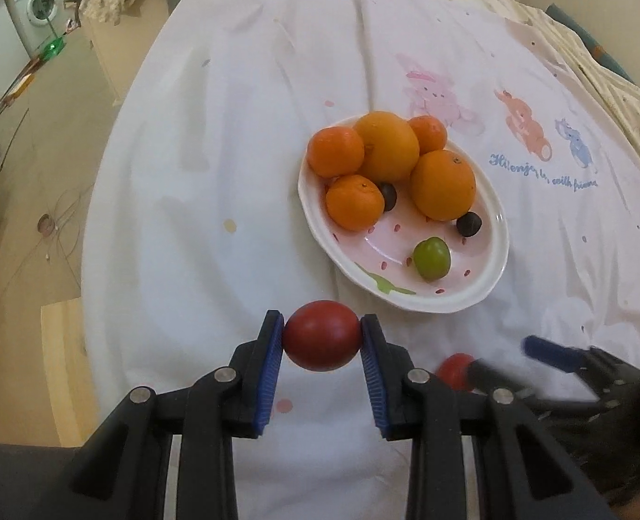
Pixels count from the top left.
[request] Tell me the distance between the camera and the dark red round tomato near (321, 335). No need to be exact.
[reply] about 4 inches
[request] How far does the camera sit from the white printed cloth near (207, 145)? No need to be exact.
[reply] about 8 inches
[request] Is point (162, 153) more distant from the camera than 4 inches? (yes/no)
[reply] yes
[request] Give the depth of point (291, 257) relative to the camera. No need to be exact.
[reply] about 8 inches
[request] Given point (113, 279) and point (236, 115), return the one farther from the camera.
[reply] point (236, 115)
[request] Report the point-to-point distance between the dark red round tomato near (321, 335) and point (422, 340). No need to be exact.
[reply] about 5 inches
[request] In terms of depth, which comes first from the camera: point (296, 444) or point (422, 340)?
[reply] point (296, 444)
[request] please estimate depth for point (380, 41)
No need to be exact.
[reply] about 13 inches
